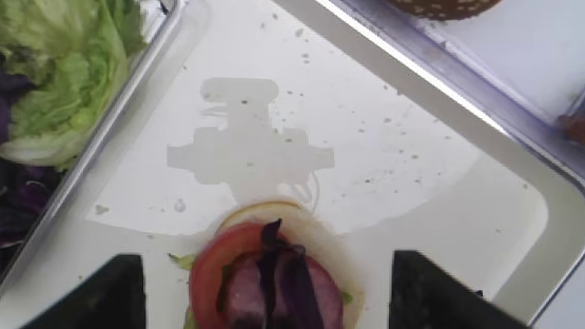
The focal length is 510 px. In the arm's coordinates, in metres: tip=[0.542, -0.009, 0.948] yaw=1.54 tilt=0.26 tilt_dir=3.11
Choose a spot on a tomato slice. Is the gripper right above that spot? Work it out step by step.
Tomato slice: at (240, 238)
Going straight down, the gripper lands at: (263, 188)
Error right in the image ≈ -0.011 m
Error up in the image ≈ -0.020 m
Image right, in the arm's axes = (cos(yaw), sin(yaw)) = (cos(1.54), sin(1.54)) = (0.031, 1.000)
Image up, in the arm's axes = (-sin(yaw), cos(yaw)) = (-1.000, 0.031)
Move = error right * image right + error up * image up = -0.011 * (0.031, 1.000) + (-0.020) * (-1.000, 0.031) = (0.020, -0.012) m
Goal = tip + move = (0.542, -0.009) + (0.020, -0.012) = (0.562, -0.021) m
Length of the move = sqrt(0.020^2 + (-0.012)^2) = 0.023 m
Lined up (within 0.02 m)? 0.023 >= 0.02, so no
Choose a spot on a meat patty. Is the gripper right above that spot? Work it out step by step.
Meat patty: at (246, 302)
Going straight down, the gripper lands at: (263, 188)
Error right in the image ≈ -0.009 m
Error up in the image ≈ -0.047 m
Image right, in the arm's axes = (cos(yaw), sin(yaw)) = (cos(1.54), sin(1.54)) = (0.031, 1.000)
Image up, in the arm's axes = (-sin(yaw), cos(yaw)) = (-1.000, 0.031)
Move = error right * image right + error up * image up = -0.009 * (0.031, 1.000) + (-0.047) * (-1.000, 0.031) = (0.047, -0.010) m
Goal = tip + move = (0.542, -0.009) + (0.047, -0.010) = (0.589, -0.019) m
Length of the move = sqrt(0.047^2 + (-0.010)^2) = 0.048 m
Lined up (within 0.02 m)? 0.048 >= 0.02, so no
